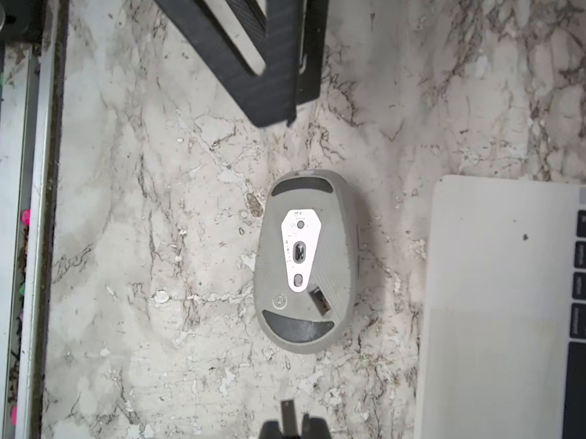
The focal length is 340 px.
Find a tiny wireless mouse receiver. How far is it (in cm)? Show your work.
Pixel: (304, 276)
Endpoints: (256, 258), (357, 264)
Size in the image = sqrt((357 - 256)**2 + (264 - 258)**2) = 101 px
Actual size ~ 6.1 cm
Distance from the camera = focal length * actual size / size in the image = 340 * 6.1 / 101 = 20.5 cm
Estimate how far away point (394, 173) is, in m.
0.236
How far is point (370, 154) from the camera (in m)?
0.238
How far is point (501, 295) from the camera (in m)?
0.222
